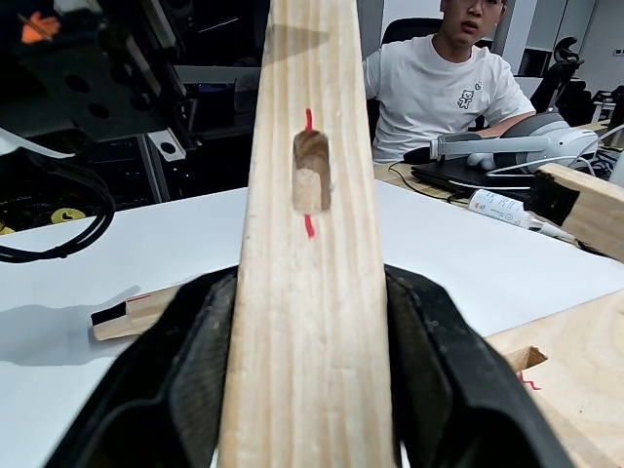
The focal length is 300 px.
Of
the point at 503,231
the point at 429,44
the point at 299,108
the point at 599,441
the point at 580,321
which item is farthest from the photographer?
the point at 429,44

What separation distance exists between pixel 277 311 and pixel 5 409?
9.60 inches

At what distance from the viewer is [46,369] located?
0.720 ft

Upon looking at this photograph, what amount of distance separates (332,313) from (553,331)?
0.232m

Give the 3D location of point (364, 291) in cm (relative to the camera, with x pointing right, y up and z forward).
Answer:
(1.4, -1.0, 7.6)

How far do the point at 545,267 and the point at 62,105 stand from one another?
433mm

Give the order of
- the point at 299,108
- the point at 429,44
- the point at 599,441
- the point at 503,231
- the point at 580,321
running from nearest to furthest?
the point at 299,108 < the point at 599,441 < the point at 580,321 < the point at 503,231 < the point at 429,44

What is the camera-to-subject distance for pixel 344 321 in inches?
2.87

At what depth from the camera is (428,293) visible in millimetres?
68

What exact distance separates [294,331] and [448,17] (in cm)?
122.3

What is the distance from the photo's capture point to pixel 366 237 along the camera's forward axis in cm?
8.3

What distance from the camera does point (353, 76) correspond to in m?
0.106

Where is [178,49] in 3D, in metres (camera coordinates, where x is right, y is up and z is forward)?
(-0.056, 0.086, 0.126)

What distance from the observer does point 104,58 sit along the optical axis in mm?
90

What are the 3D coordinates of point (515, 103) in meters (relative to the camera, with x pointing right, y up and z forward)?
(0.747, 0.540, 1.083)

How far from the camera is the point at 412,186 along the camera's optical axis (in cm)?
61.8

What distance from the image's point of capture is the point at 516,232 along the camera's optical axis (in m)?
0.416

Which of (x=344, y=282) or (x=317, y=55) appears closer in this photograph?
(x=344, y=282)

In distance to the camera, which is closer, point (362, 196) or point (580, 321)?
point (362, 196)

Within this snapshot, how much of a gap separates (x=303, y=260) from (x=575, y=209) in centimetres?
13.3

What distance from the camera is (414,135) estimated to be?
3.875 ft

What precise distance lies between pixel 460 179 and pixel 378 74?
756mm

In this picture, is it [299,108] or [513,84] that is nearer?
[299,108]
